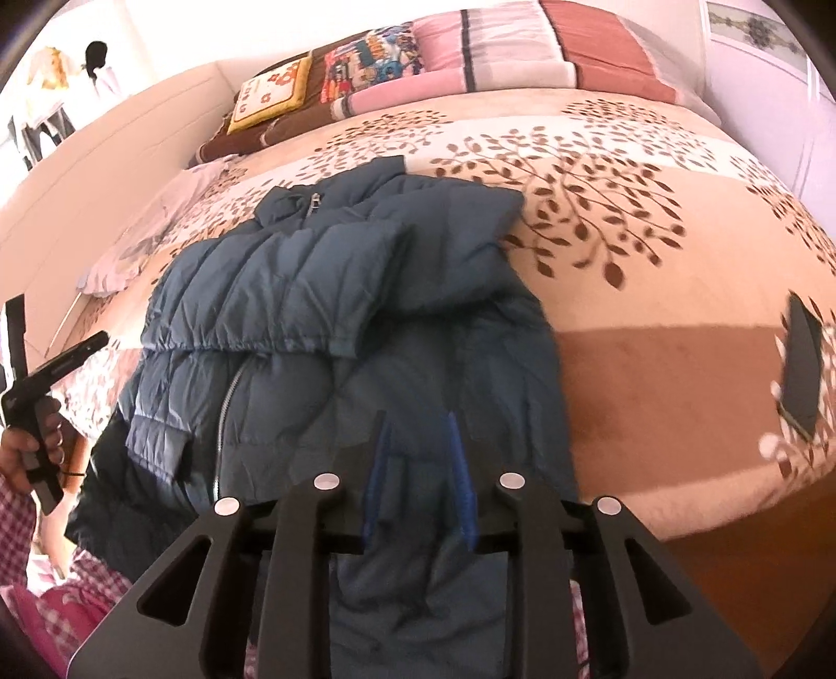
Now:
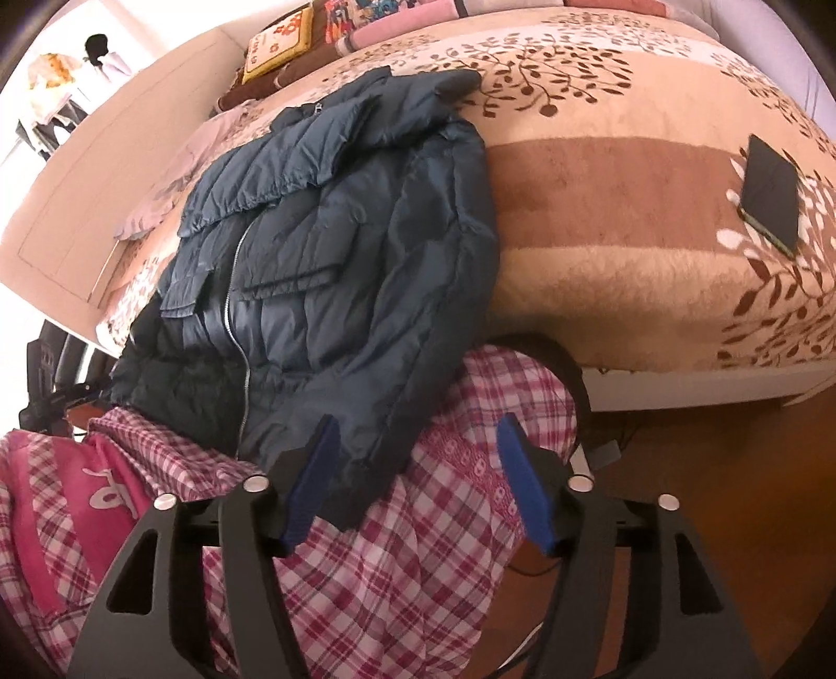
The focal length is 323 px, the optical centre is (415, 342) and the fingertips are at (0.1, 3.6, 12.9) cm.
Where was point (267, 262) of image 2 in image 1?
[275, 475]
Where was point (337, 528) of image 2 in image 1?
out of view
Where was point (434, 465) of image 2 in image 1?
out of view
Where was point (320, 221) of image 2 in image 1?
[343, 431]
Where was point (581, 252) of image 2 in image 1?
[652, 497]
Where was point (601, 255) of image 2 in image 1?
[669, 499]
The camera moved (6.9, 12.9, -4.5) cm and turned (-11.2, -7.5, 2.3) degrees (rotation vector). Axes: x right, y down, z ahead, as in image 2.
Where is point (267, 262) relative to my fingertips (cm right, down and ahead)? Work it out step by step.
Match in image 1: (275, 475)
Lens distortion: too large to triangulate
Estimated depth: about 26.8 cm
Right of the camera: about -13.6 cm
Down from the camera: about -7.4 cm
Offset = (right, down, depth) - fingertips = (-13.6, -7.4, 26.8) - (0.1, 3.6, 12.9) = (-13.7, -11.0, 13.9) cm
Between the fingers? no
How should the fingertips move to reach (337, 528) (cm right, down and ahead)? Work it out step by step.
Match in image 1: out of view, so can't triangulate
Estimated depth: about 13.7 cm
Right of the camera: about -3.9 cm
Down from the camera: about 9.2 cm
Offset = (right, down, depth) - fingertips = (-3.9, 9.2, 13.7) - (0.1, 3.6, 12.9) = (-4.0, 5.6, 0.8) cm
Between the fingers? no
